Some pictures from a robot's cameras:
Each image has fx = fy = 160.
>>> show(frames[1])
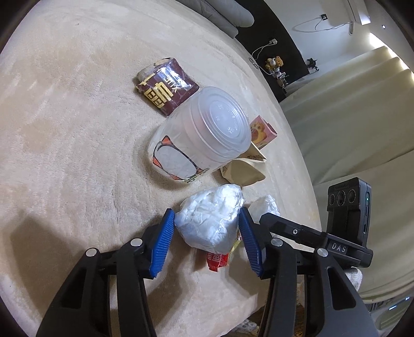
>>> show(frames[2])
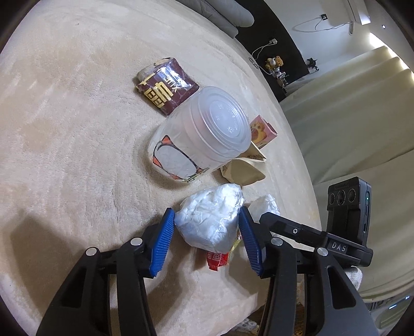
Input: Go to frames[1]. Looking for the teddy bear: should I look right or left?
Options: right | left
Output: right
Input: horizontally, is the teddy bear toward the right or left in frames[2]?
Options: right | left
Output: right
